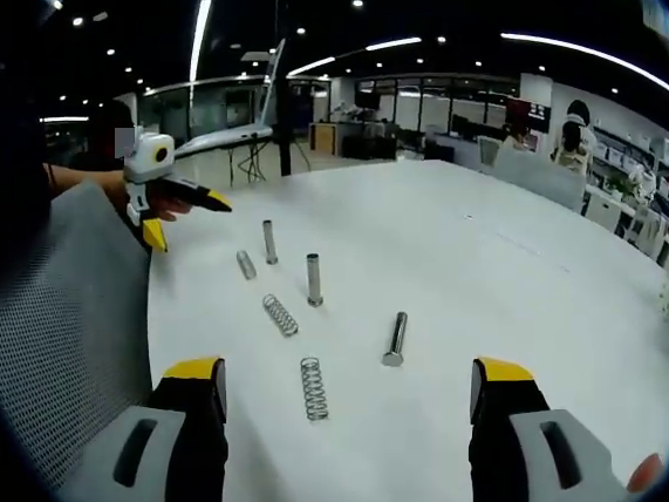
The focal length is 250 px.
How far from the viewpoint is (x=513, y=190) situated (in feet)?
2.49

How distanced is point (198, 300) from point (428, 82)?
227.05 inches

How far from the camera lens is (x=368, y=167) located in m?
0.85

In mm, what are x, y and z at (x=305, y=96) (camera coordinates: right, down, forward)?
(-686, -3511, 4870)

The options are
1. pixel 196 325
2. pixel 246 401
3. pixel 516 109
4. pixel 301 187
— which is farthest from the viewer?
pixel 516 109

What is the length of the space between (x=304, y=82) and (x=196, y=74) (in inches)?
98.48

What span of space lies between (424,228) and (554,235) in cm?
38.0

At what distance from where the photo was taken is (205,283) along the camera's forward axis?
285 millimetres

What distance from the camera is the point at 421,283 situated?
290mm

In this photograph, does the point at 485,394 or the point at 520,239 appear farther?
the point at 520,239

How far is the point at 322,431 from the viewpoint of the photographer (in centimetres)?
14.4

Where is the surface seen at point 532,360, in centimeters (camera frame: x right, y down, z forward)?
(20.1, 11.1, 17.5)

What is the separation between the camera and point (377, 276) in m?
0.30

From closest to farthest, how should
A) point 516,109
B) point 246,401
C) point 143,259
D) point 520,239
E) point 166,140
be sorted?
point 246,401
point 166,140
point 143,259
point 520,239
point 516,109

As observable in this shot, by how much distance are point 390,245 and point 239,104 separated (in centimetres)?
545.0

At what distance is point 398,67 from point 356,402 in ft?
20.18

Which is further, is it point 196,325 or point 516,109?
point 516,109

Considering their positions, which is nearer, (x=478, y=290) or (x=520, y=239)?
(x=478, y=290)

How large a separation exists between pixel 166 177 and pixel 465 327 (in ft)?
1.46

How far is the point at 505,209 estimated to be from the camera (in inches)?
21.78

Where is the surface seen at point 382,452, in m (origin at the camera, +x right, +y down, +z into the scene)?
(0.032, 0.138, 0.127)

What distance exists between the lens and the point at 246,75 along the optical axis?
4.11 m

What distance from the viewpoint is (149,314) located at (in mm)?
231
